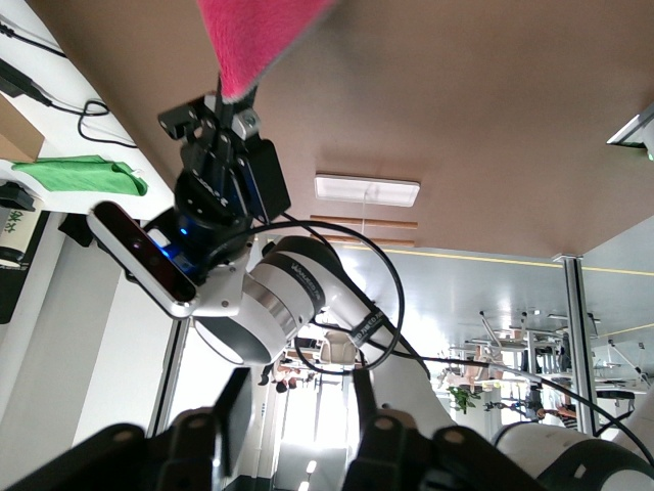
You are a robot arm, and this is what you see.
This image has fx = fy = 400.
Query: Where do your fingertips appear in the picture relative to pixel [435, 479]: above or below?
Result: Above.
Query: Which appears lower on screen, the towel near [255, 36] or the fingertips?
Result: The fingertips.
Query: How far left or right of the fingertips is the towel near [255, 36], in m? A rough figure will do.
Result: Left by 0.05 meters.
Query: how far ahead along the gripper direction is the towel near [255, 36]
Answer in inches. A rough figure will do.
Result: Approximately 7 inches.
